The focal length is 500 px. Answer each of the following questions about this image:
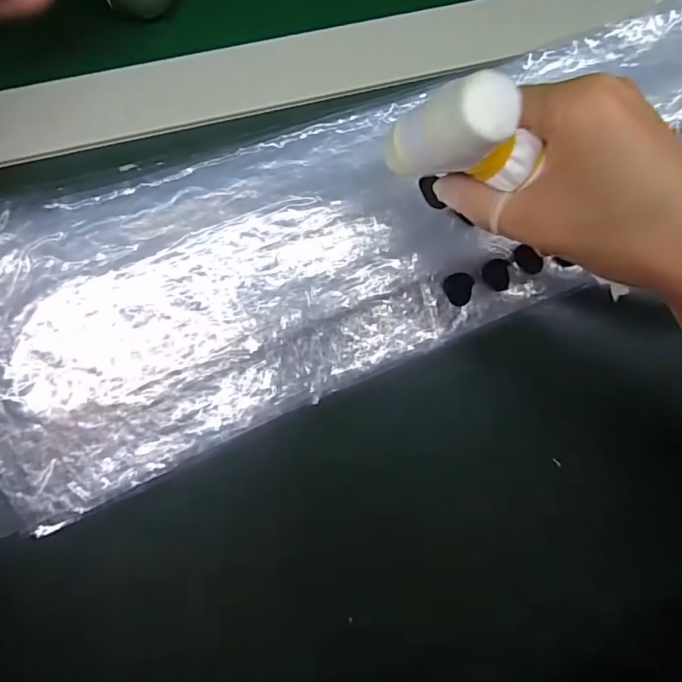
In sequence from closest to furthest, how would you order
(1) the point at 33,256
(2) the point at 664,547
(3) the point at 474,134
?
(3) the point at 474,134, (1) the point at 33,256, (2) the point at 664,547

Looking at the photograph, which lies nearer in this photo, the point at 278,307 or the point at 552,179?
the point at 552,179

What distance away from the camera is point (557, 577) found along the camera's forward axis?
369mm

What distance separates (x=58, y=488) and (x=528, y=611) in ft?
1.02

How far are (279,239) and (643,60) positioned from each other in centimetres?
24.0

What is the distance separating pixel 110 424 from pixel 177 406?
34 mm

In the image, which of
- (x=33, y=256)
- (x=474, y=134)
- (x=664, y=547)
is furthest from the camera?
(x=664, y=547)

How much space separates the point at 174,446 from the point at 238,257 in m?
0.10

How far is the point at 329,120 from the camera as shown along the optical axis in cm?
26.5

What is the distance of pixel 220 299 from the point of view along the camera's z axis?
0.26 metres

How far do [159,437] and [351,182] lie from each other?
16.9 centimetres

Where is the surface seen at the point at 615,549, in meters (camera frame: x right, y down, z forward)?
(0.169, 0.125, 0.345)

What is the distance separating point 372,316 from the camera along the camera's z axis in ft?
0.89

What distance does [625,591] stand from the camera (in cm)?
34.1

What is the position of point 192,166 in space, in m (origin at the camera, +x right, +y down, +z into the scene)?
(-0.081, -0.096, 0.256)

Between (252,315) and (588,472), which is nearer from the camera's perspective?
(252,315)

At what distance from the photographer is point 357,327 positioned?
0.27 m

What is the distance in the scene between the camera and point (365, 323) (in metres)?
0.27

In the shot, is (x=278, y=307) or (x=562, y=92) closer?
(x=562, y=92)

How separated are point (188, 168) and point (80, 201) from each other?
0.191 ft

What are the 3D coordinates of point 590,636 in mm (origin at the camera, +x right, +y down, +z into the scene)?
(154, 180, 354)

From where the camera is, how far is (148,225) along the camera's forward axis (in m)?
0.25

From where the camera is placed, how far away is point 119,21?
0.26 meters
